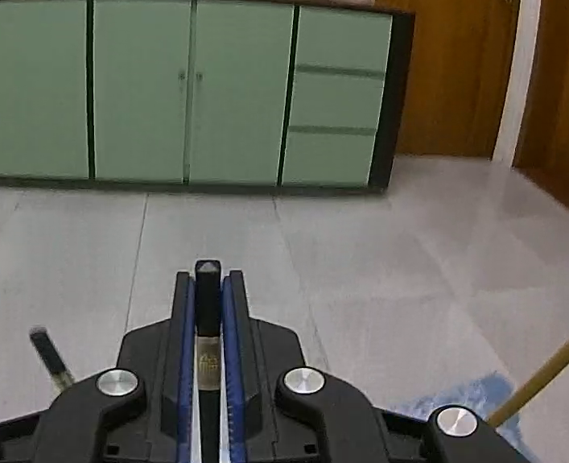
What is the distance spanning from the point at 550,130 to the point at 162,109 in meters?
2.152

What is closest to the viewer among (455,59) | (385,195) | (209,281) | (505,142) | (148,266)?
(209,281)

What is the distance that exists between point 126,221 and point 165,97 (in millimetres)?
469

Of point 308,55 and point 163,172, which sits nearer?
point 308,55

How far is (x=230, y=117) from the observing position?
1.783m

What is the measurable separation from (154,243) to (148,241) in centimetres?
2.3

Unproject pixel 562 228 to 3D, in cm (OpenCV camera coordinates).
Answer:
(128.2, 3.1, 201.6)

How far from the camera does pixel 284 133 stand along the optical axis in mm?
1855

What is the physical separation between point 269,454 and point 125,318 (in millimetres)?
1256

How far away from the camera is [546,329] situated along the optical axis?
137.7 centimetres

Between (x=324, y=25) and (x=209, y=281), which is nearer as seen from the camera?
(x=209, y=281)

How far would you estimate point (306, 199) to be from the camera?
2006mm

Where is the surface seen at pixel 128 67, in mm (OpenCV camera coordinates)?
(-549, -579, 1619)

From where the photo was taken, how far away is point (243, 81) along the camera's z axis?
5.651ft

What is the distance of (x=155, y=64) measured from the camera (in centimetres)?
163.4

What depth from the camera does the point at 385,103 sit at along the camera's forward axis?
186.2 cm

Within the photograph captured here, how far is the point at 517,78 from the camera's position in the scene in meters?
2.471

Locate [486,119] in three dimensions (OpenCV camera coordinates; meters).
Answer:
(1.177, -0.595, 2.619)

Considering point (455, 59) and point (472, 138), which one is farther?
point (472, 138)

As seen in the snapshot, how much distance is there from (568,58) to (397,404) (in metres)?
2.178

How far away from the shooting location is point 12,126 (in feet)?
5.384

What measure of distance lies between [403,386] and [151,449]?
118.2 cm

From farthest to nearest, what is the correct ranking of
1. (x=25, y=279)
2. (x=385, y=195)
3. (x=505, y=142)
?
(x=505, y=142)
(x=385, y=195)
(x=25, y=279)
